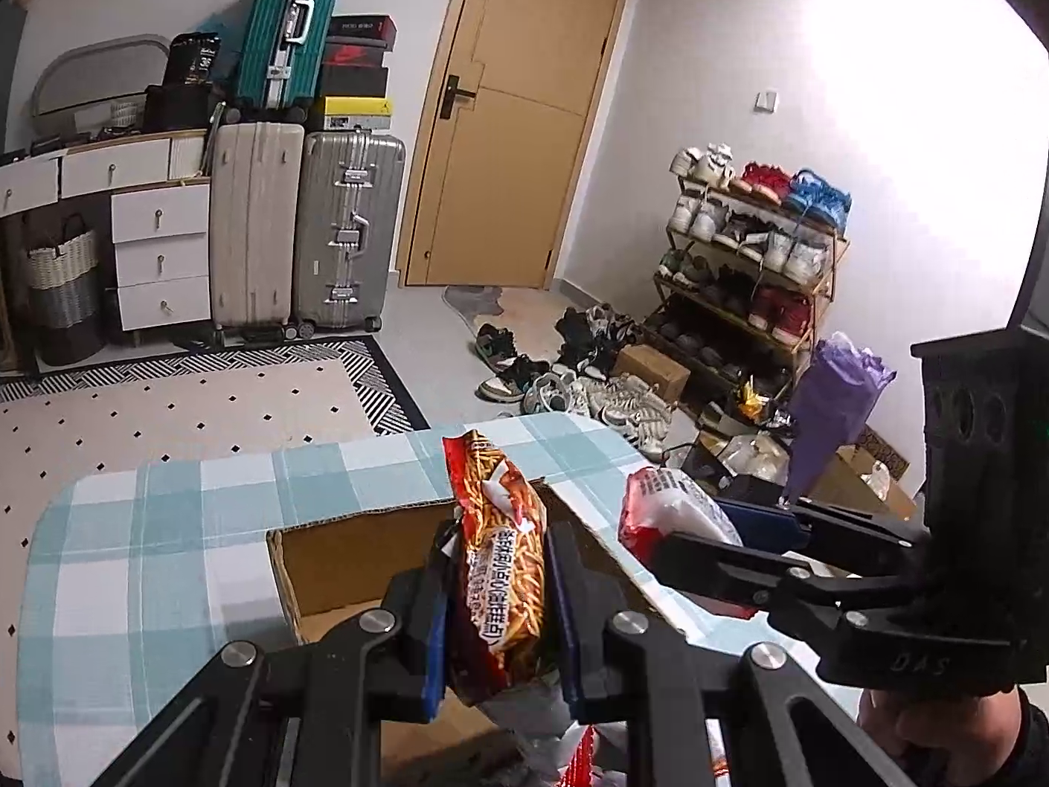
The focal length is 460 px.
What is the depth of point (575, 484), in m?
0.584
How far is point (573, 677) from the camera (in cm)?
7.1
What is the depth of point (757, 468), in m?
1.185
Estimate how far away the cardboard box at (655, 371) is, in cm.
186.5
